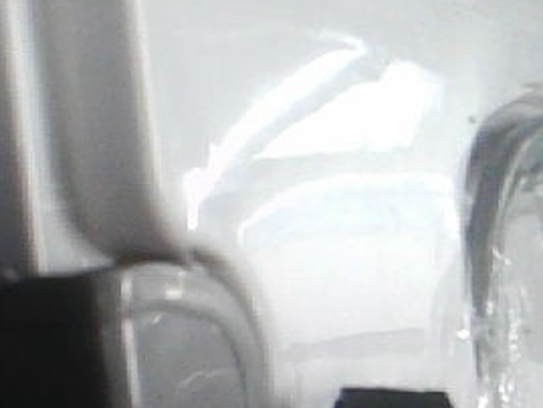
- Looking at this photo, would you say the white bin at pixel (330,102) is nearer to the camera than the grey end latch at pixel (178,404)? Format: JSON
- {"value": false}
- Guess how far the point at (511,15) is from the lens. In centimeters, please. Format: JSON
- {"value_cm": 17.6}
- Tell me the distance from the viewpoint to the point at (326,29). In centimeters, please. Format: JSON
- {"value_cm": 13.0}
- When you look at this picture and think about how far things are from the camera, which would you say is nearer, the point at (128,122) or the point at (293,130)? Format: JSON
- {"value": "point at (128,122)"}
